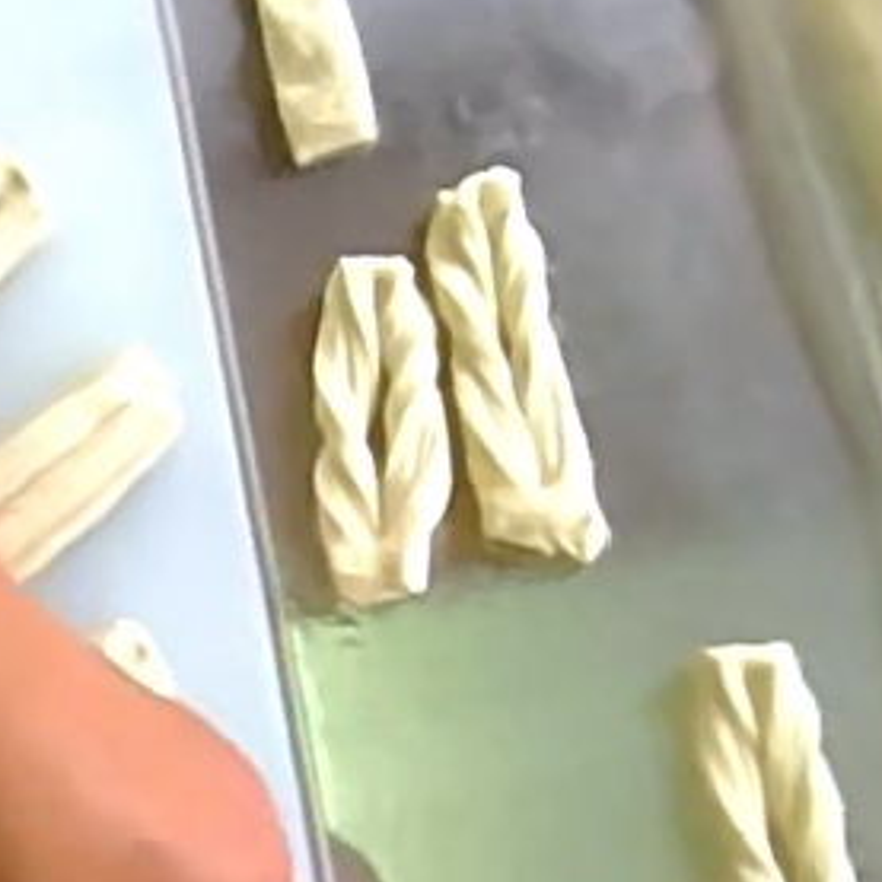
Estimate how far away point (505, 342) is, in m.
0.611
